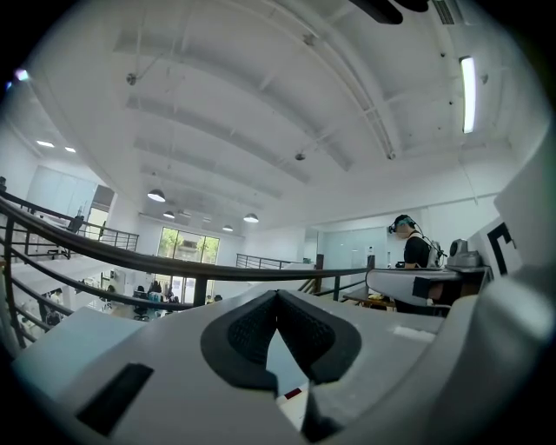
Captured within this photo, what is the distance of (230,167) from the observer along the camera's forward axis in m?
3.955

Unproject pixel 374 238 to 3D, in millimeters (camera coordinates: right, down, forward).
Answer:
(3398, 542, 3959)

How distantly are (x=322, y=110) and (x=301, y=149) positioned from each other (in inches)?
45.92

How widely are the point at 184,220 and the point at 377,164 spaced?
25.722 feet

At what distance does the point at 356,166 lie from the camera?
3.123 metres

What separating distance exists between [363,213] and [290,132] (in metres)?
2.580

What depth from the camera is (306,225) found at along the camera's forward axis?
420.4 cm

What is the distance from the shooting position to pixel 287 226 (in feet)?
15.514

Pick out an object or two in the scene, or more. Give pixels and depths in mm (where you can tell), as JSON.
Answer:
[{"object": "headset", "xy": [393, 228]}, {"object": "dark railing", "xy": [173, 266], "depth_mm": 511}]

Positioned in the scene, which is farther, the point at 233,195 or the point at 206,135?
the point at 233,195

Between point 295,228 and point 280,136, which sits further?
point 295,228

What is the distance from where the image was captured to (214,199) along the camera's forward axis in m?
5.499

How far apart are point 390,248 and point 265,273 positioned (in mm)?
4732

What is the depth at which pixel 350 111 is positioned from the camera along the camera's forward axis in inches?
72.07

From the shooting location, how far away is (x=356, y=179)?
318.9cm

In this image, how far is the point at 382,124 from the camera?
168.9cm

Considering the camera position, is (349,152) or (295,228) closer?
(349,152)

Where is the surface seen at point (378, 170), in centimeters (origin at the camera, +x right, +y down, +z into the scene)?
(261.0, -135.8, 277.9)
